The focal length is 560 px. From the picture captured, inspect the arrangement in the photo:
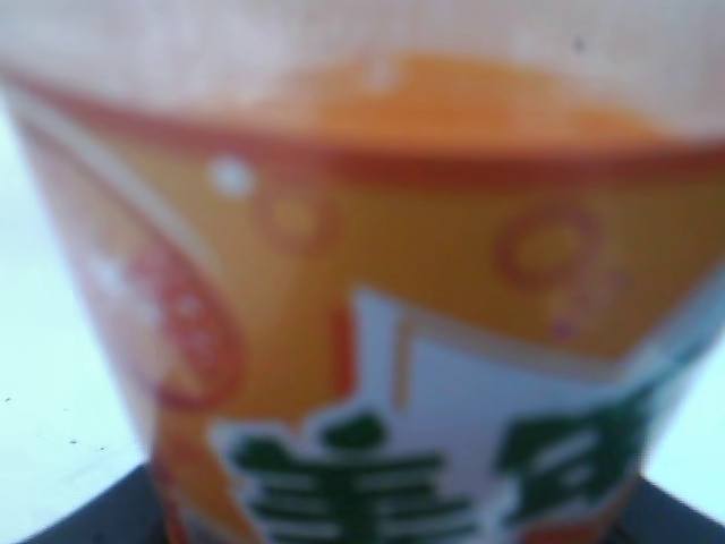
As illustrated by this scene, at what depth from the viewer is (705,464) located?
7.32 inches

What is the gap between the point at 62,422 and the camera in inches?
7.99

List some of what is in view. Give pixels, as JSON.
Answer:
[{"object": "blurred orange label", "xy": [374, 341]}]

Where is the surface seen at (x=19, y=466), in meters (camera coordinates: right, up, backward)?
(-0.115, -0.072, -0.189)

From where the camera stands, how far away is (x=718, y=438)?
0.636ft

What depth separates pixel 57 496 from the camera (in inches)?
7.08

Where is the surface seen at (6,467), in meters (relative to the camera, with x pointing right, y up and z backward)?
(-0.119, -0.072, -0.188)

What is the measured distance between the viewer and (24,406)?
0.209m

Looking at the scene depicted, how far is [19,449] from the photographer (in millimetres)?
194

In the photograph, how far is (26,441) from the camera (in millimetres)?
197

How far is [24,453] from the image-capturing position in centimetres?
19.2
